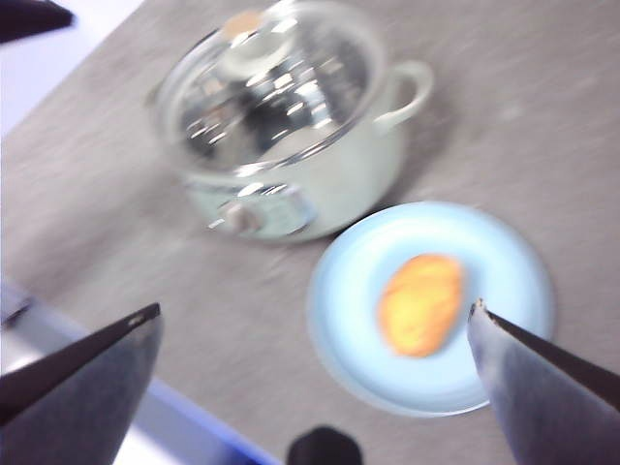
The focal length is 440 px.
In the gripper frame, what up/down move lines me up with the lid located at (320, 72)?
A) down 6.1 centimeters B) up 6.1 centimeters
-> B)
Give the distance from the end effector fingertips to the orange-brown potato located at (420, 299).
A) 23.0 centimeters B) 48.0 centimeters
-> A)
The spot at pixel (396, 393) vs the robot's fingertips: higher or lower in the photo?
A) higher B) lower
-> B)
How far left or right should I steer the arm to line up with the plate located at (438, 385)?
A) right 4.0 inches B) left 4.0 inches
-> A)
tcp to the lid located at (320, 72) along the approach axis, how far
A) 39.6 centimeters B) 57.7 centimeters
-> A)
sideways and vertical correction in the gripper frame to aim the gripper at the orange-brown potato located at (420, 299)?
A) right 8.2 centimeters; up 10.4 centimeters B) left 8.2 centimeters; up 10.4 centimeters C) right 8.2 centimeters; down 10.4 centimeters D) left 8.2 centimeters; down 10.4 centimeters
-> C)
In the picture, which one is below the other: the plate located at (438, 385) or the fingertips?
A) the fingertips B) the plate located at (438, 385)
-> B)
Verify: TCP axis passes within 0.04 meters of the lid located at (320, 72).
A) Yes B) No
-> B)
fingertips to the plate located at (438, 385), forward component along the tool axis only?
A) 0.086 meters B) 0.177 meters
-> B)
